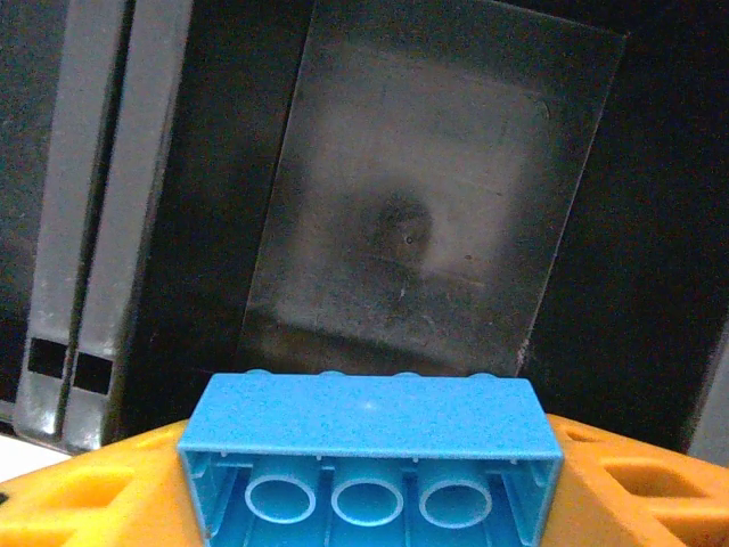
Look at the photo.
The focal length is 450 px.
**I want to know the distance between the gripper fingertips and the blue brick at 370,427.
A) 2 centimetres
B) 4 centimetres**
A

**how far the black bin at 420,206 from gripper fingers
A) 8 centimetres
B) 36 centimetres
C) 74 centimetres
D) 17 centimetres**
A

